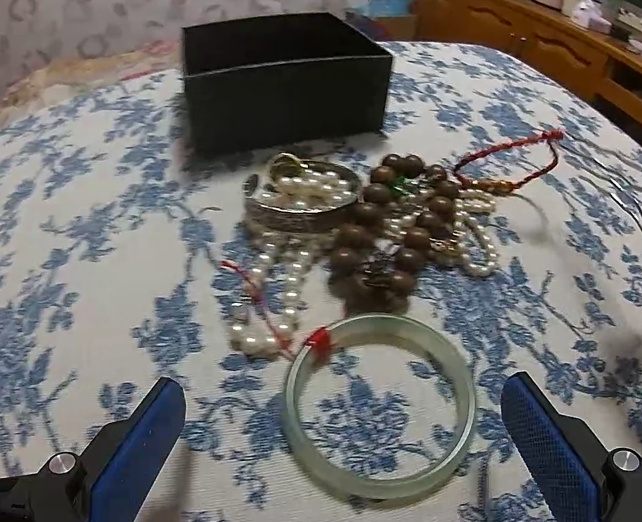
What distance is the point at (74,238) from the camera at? around 18.8 cm
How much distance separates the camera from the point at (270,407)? around 13.5 cm
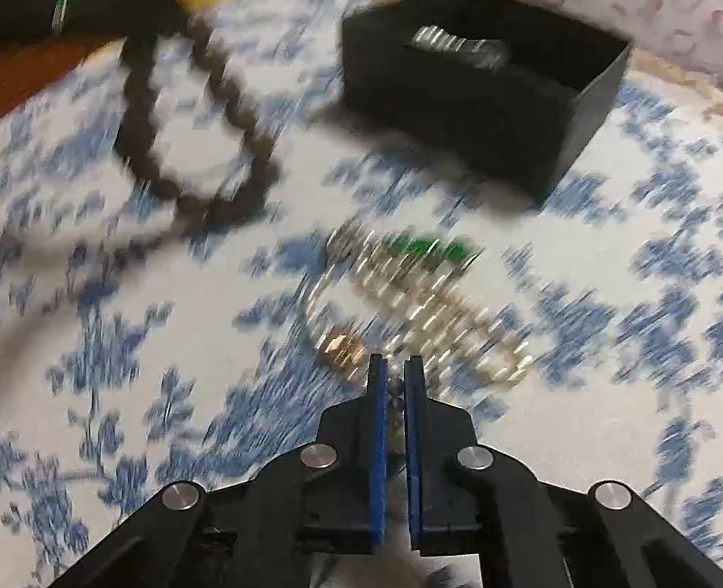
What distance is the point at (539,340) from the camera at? around 15.0 cm
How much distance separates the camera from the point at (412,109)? around 20.4 cm
